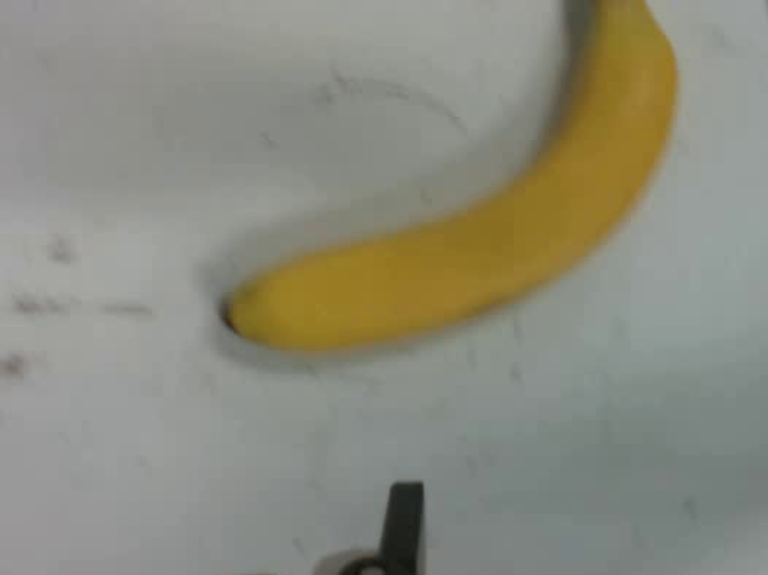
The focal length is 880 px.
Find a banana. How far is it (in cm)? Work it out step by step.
Location: (481, 235)
Endpoints: (311, 351), (675, 60)
Apparent span = √((675 - 311)² + (351 - 60)²) = 466 px
True span ≈ 16.6 cm
Depth = focal length · true span / apparent span = 880 · 16.6 / 466 = 31.3 cm
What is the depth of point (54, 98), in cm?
30.5
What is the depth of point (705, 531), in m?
0.38
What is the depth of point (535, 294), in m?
0.35
